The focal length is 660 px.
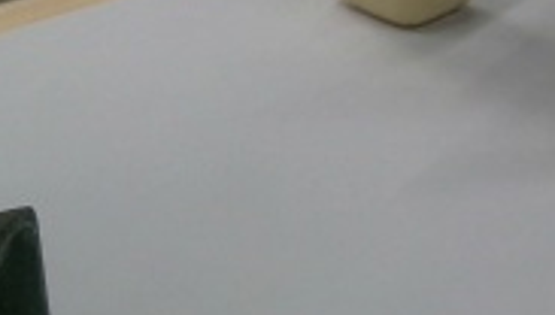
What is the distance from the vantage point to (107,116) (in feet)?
1.206

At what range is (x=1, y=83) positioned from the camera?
1.303ft

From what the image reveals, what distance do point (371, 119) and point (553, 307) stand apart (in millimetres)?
147

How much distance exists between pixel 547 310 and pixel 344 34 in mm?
251

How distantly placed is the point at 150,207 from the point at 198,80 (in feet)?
0.389

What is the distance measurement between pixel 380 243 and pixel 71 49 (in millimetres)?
257

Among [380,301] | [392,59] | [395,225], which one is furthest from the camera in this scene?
[392,59]

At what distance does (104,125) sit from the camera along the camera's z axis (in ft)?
1.182

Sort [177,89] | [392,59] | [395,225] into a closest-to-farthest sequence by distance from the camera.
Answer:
[395,225], [177,89], [392,59]

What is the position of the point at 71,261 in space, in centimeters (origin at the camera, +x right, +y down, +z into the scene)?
(-8.6, 4.4, 27.5)

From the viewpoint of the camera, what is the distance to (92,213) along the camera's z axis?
11.84 inches

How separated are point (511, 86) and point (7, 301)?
0.363 m

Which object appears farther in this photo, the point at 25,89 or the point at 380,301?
the point at 25,89

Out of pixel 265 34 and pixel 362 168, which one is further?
pixel 265 34

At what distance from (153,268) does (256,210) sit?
0.056m

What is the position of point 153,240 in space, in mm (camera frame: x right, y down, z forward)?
(-54, 36, 286)

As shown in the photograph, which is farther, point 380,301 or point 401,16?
point 401,16

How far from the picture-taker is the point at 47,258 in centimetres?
27.7

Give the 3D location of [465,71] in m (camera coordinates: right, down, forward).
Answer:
(0.117, -0.053, 0.408)

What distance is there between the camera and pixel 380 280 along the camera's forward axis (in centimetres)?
26.6

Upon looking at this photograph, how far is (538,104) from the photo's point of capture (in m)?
0.377

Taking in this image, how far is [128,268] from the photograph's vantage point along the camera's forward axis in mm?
272

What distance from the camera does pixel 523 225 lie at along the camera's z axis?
0.958ft
